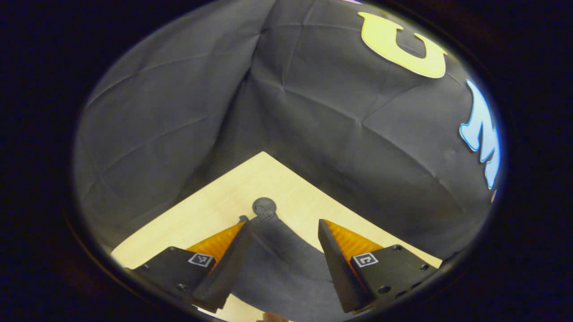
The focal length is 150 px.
**Camera-to-jeans at pixel <282, 263> range, in centimetres? Number only.**
23.1

**How far into the scene is the table at pixel <224, 201>, counting from the camera, in centimetres? Number only.**
31.1

**Hey, which is nearer the camera, pixel <273, 251> or pixel <346, 151>?**
pixel <273, 251>

**Camera-to-black cloth wall at pixel <314, 111> range, in centimetres? Number only.**
51.2

**Compute the norm of the vector from the black cloth wall at pixel <314, 111> to pixel <307, 74>. Answer in centimetres. Number only.**
19.1

